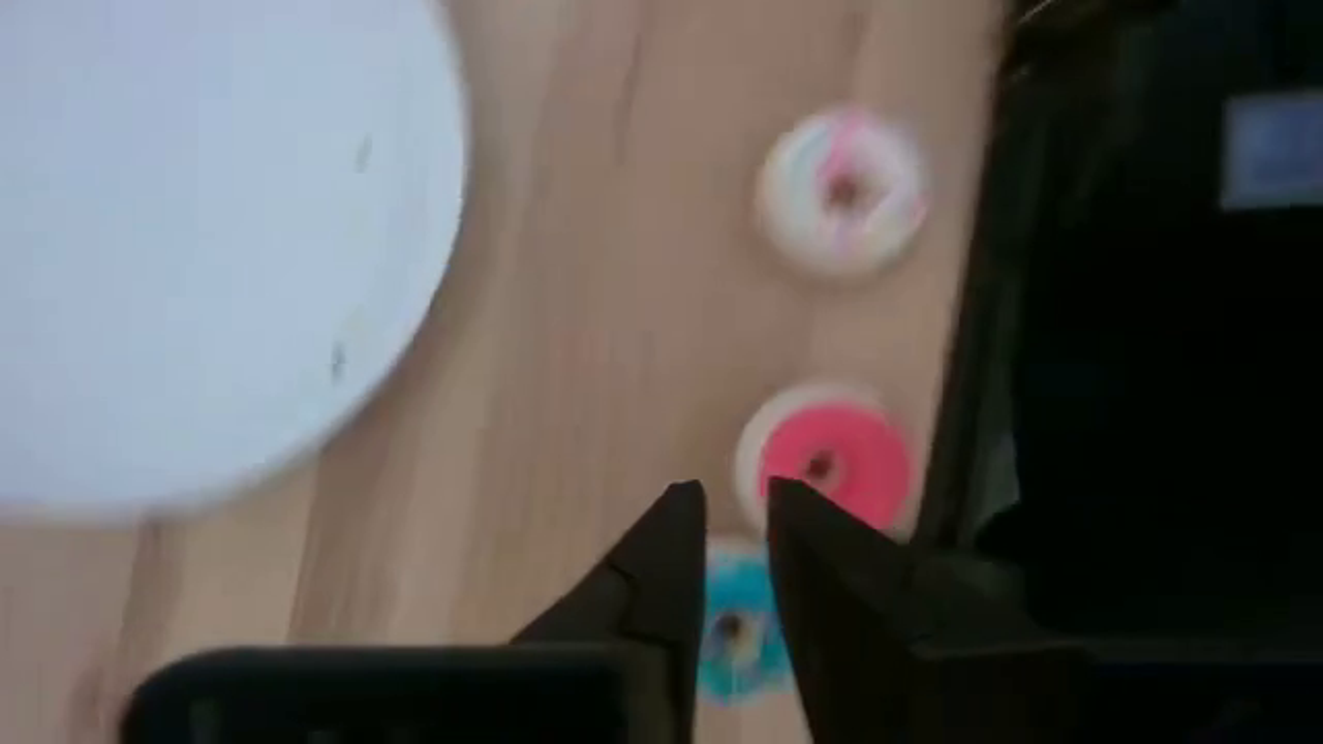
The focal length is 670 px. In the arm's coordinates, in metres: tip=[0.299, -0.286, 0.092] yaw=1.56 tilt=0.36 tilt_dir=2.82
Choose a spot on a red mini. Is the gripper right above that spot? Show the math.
Red mini: at (827, 459)
Where the gripper would land: (666, 440)
Gap right in the picture ≈ 0.045 m
Gap up in the picture ≈ -0.005 m
Picture right, in the arm's axes = (cos(yaw), sin(yaw)) = (cos(1.56), sin(1.56)) = (0.011, 1.000)
Picture up, in the arm's axes = (-sin(yaw), cos(yaw)) = (-1.000, 0.011)
Move = gap right × picture right + gap up × picture up = 0.045 × (0.011, 1.000) + (-0.005) × (-1.000, 0.011) = (0.005, 0.045) m
New position = tip + move = (0.299, -0.286) + (0.005, 0.045) = (0.304, -0.241) m
Distance to move = √(0.005² + 0.045²) = 0.045 m
Lined up (within 0.02 m)? 0.045 ≥ 0.02, so no
